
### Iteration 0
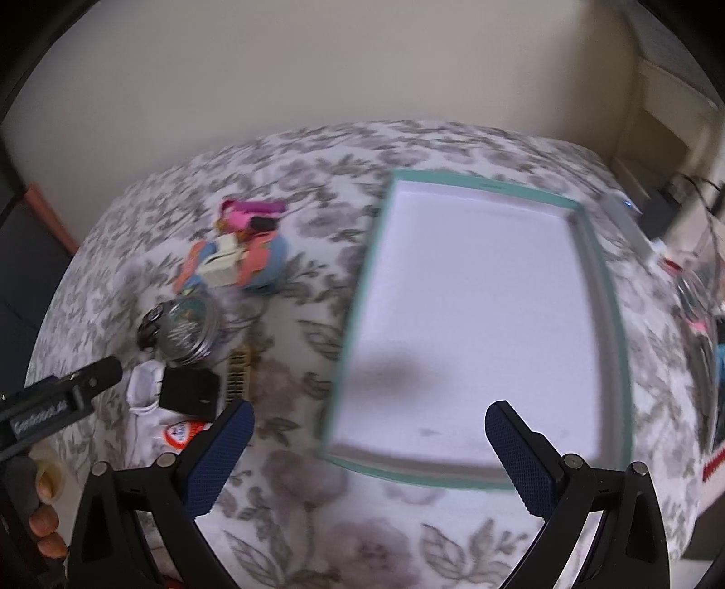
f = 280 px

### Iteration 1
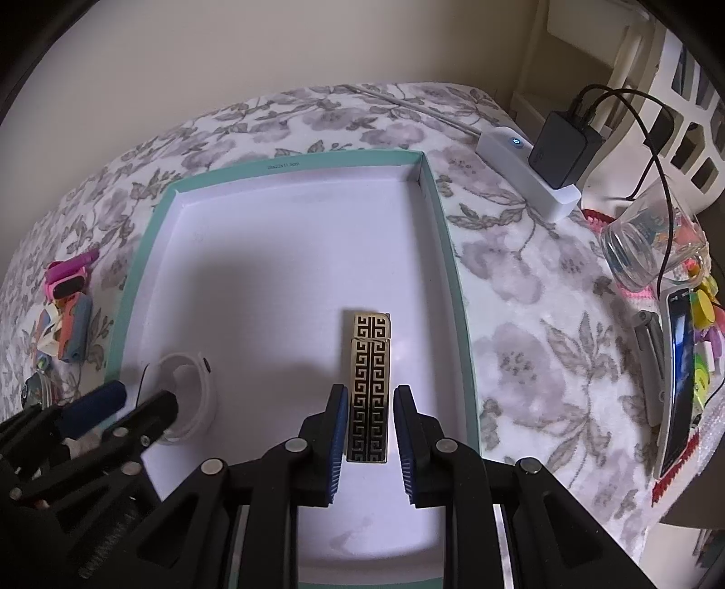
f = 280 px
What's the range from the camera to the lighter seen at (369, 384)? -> About 138 mm.
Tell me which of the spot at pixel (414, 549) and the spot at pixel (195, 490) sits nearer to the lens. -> The spot at pixel (195, 490).
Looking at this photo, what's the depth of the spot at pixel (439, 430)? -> About 88 mm.
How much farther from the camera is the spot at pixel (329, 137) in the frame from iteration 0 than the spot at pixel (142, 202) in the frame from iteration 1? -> 180 mm.
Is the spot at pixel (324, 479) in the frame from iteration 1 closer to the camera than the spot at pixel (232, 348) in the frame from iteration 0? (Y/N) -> Y.
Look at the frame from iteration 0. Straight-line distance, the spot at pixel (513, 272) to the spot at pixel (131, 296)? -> About 475 mm.
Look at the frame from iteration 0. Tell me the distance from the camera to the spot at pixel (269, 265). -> About 250 mm.
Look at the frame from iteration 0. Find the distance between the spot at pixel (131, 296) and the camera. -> About 290 mm.
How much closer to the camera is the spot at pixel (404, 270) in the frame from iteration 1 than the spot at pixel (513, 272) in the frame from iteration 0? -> 51 mm.
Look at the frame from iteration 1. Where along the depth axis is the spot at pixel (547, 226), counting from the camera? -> About 203 mm.
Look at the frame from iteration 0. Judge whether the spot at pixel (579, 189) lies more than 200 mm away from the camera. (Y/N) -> Y.
